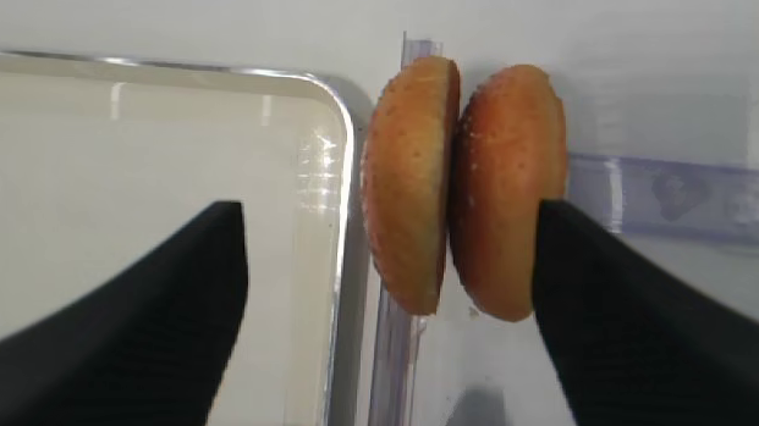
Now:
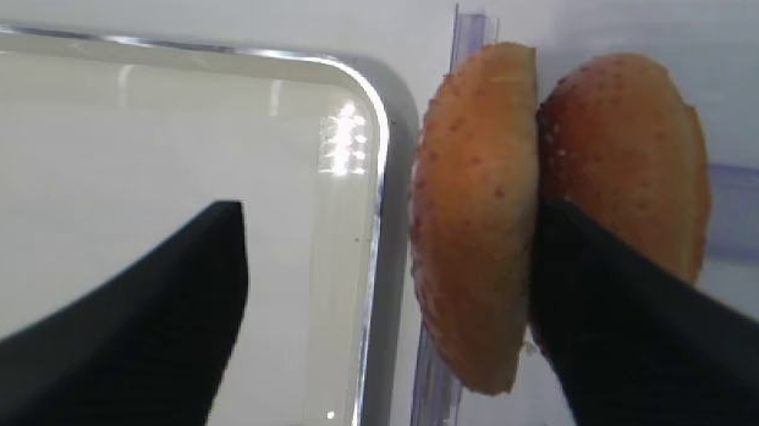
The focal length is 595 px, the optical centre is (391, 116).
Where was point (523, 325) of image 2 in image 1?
[436, 249]
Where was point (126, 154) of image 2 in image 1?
[137, 161]
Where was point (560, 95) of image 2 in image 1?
[476, 96]
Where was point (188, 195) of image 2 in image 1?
[189, 194]
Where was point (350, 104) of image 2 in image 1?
[324, 115]
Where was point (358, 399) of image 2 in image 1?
[330, 357]
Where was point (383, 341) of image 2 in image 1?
[351, 311]
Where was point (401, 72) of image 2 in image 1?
[365, 89]
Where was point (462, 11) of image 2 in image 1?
[411, 37]
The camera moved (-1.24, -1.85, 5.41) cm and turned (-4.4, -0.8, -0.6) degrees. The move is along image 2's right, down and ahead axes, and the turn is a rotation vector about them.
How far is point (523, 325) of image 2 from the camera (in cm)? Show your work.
In image 1: (436, 249)
Lens distortion: small
With the camera's turn undone = (436, 249) rotated by (4.4, 0.8, 0.6) degrees = (443, 202)
Parallax in y = 202 - 325 = -123 px
Pixels from centre = 202 - 116 = 86 px
Depth = (focal length * move down - pixels from centre * move ahead) / parallax = (595 * (-1.85) - 86 * 5.41) / (-123) = (-1100.75 - 465.26) / (-123) = -1566.01 / (-123) = 12.7 cm
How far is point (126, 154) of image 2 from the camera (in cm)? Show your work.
In image 1: (137, 161)
Lens distortion: small
With the camera's turn undone = (137, 161) rotated by (4.4, 0.8, 0.6) degrees = (147, 112)
Parallax in y = 112 - 154 = -42 px
Pixels from centre = 112 - 116 = -4 px
Depth = (focal length * move down - pixels from centre * move ahead) / parallax = (595 * (-1.85) - (-4) * 5.41) / (-42) = (-1100.75 - (-21.64)) / (-42) = -1079.11 / (-42) = 25.7 cm
